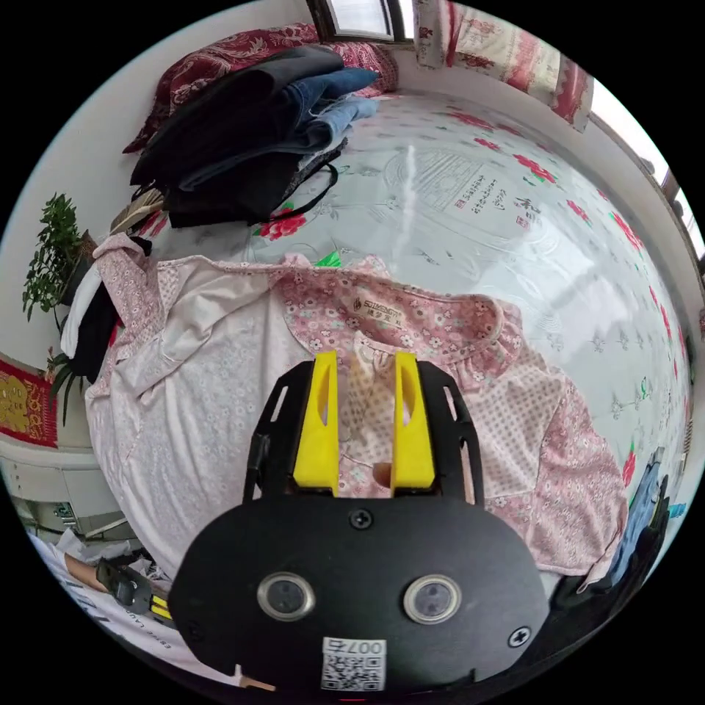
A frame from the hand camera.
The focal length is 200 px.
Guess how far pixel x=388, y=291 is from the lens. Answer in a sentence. From the lens, pixel x=388, y=291 is about 196 millimeters away.
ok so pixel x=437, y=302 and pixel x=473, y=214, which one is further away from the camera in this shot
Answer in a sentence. Of pixel x=437, y=302 and pixel x=473, y=214, the one farther from the camera is pixel x=473, y=214.
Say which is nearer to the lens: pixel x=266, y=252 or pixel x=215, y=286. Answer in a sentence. Between pixel x=266, y=252 and pixel x=215, y=286, the one closer to the camera is pixel x=215, y=286.
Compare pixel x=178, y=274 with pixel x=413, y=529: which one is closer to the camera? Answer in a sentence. Of pixel x=178, y=274 and pixel x=413, y=529, the camera is closer to pixel x=413, y=529.
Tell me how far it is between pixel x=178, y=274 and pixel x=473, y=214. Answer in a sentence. The 3D distance between pixel x=178, y=274 and pixel x=473, y=214 comes to 463 millimeters.
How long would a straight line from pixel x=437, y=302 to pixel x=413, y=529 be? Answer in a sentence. Going straight from pixel x=437, y=302 to pixel x=413, y=529 covers 196 millimeters.
